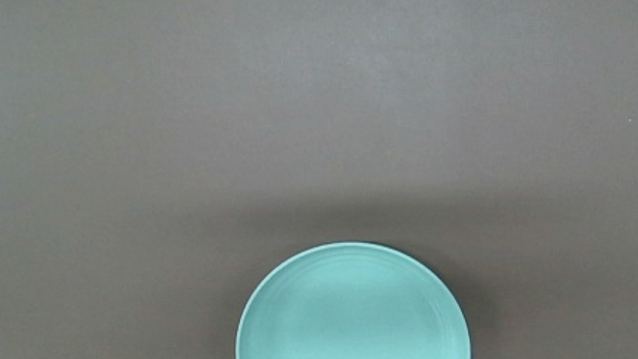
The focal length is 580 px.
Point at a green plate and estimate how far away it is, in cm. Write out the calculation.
Location: (354, 353)
Edges: (237, 353), (468, 353)
Apparent span = 468 - 237 = 231 px
True span ≈ 19.5 cm
Distance = focal length × true span / apparent span = 580 × 19.5 / 231 = 49.0 cm
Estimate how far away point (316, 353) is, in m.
0.508
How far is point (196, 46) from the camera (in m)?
0.474
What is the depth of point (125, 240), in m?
0.500
